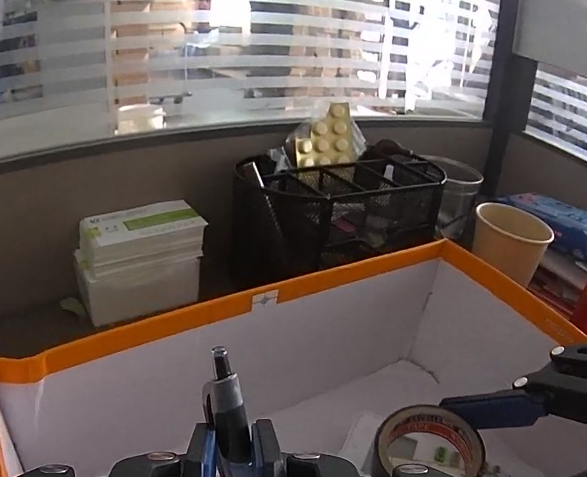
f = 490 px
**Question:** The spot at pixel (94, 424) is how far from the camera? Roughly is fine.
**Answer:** Approximately 216mm.

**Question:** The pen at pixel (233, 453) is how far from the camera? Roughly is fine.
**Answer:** Approximately 113mm.

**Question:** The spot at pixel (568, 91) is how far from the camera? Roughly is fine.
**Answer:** Approximately 544mm.

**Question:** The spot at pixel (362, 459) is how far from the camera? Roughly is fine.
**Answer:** Approximately 251mm.

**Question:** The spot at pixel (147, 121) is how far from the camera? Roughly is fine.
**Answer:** Approximately 382mm.

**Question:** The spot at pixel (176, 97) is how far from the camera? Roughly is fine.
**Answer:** Approximately 386mm.

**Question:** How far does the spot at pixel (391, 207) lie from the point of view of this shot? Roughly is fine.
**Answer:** Approximately 420mm.

